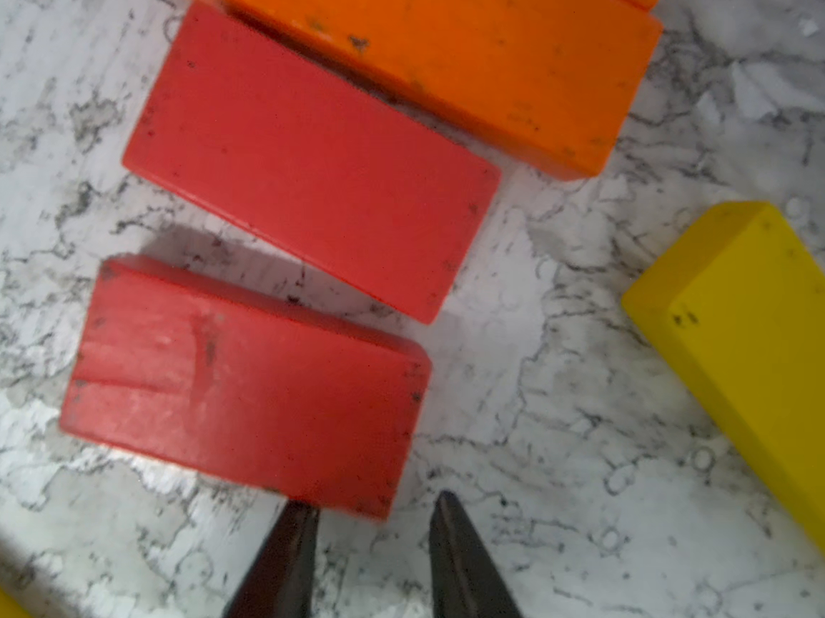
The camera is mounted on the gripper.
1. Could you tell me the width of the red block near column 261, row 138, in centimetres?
2.9 centimetres
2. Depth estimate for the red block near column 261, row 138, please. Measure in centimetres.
8.2 centimetres
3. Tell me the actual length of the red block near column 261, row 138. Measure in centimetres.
5.9 centimetres
